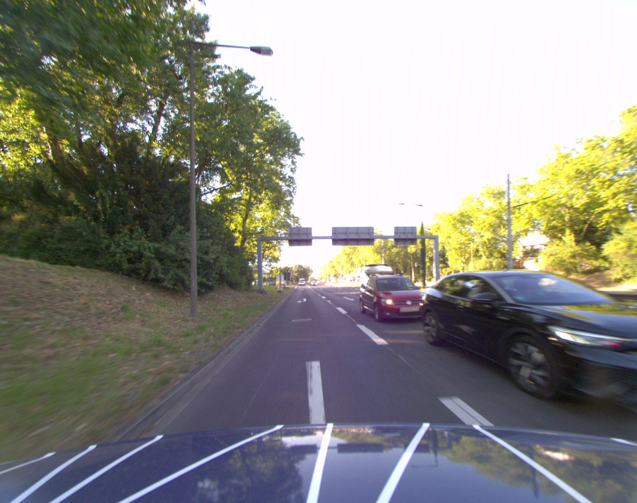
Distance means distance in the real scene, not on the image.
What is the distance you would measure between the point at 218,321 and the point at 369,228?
72.2 ft

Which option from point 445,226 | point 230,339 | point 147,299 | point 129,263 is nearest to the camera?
point 230,339

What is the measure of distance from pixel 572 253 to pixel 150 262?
52721 mm

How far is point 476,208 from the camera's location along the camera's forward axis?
5871 cm

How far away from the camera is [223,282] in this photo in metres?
21.4

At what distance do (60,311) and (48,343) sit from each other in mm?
1497

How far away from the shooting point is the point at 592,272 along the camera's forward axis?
38770 mm

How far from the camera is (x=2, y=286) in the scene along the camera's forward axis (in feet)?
22.2

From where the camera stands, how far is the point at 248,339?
8.13 metres

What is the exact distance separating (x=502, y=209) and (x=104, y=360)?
194 feet

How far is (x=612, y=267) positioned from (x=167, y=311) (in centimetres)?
4837

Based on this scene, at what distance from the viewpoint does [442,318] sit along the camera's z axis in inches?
215

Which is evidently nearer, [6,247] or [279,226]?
[6,247]

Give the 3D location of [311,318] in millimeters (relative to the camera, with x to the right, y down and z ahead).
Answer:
(-247, 2875, 11849)

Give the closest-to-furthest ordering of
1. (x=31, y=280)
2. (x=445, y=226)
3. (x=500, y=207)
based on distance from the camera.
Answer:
(x=31, y=280), (x=500, y=207), (x=445, y=226)

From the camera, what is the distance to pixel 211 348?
21.2ft

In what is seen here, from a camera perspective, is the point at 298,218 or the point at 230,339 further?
the point at 298,218

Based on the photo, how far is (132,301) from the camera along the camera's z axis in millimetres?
9711

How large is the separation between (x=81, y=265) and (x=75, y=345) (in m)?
6.77

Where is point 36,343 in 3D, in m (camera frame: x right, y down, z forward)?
(-5.28, 1.75, 5.44)

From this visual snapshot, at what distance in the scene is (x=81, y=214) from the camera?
39.0 feet

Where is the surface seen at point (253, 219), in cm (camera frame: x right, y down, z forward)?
(-847, -414, 3901)

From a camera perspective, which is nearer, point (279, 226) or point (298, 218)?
point (279, 226)
